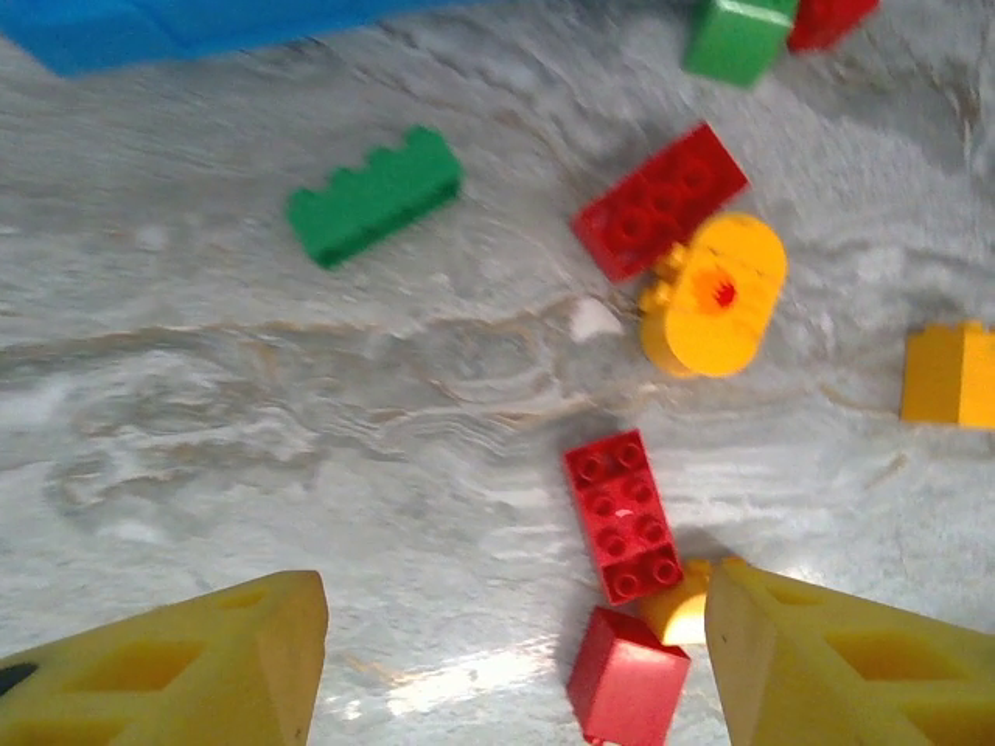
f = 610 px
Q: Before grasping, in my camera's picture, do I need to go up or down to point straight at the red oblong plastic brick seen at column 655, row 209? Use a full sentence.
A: To point right at the red oblong plastic brick seen at column 655, row 209, the image-frame shift for the gripper is up.
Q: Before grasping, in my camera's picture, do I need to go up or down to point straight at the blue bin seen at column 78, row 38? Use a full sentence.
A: To point right at the blue bin seen at column 78, row 38, the image-frame shift for the gripper is up.
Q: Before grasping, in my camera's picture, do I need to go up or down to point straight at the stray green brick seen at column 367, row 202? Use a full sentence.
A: To point right at the stray green brick seen at column 367, row 202, the image-frame shift for the gripper is up.
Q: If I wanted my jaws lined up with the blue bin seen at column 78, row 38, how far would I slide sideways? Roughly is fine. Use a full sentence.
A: Compared with the fingertips, the blue bin seen at column 78, row 38 sits off to the side by 5 inches to the left.
